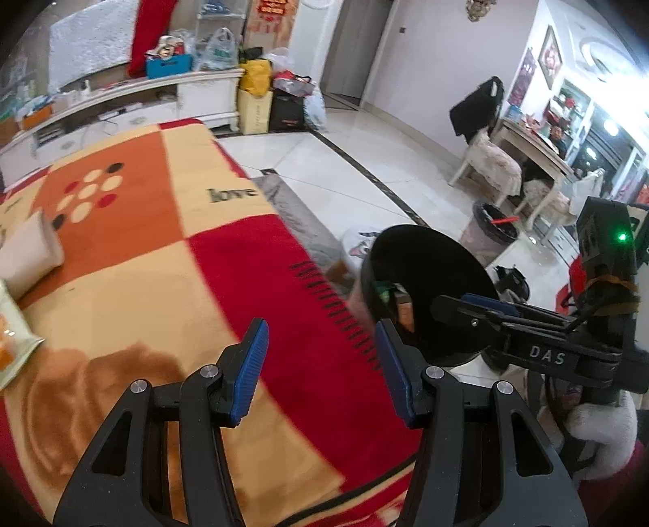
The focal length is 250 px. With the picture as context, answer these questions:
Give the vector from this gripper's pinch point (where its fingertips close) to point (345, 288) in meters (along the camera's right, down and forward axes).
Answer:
(0.081, 0.043, 0.696)

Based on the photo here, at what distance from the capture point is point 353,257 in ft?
2.377

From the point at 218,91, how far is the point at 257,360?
174.6 cm

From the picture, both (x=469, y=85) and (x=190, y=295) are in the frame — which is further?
(x=469, y=85)

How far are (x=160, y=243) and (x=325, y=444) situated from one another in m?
0.214

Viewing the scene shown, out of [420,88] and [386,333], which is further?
[420,88]

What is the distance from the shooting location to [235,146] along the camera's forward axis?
4.566ft

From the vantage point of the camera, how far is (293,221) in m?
1.023

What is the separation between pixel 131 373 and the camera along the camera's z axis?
0.399ft

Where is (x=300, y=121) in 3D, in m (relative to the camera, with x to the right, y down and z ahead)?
(-0.162, -1.108, 1.695)

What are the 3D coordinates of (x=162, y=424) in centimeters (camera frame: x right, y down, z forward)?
(-5.5, 5.5, 6.0)

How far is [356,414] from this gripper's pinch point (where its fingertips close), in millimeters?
70

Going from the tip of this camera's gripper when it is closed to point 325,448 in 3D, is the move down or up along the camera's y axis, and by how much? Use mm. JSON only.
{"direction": "down", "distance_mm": 79}

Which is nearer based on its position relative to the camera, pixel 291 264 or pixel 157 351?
pixel 157 351

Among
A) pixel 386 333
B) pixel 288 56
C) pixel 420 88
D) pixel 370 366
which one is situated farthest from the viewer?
pixel 420 88

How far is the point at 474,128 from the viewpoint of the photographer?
1404mm

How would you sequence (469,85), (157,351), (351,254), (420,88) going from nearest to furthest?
(157,351) < (351,254) < (469,85) < (420,88)

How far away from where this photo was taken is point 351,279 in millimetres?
825

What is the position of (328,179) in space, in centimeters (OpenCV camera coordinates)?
(3.8, -47.2, 132.4)

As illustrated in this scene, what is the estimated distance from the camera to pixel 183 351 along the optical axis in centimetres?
14.5

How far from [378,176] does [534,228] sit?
1903mm

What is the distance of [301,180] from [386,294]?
1.012 m

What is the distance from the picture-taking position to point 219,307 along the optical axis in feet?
0.574

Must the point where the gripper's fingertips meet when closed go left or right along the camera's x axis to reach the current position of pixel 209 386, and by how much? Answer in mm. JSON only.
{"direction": "left", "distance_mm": 36}

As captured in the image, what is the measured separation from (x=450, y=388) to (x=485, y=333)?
0.277ft

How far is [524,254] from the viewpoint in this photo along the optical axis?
57.51 inches

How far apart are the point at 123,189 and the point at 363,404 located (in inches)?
13.68
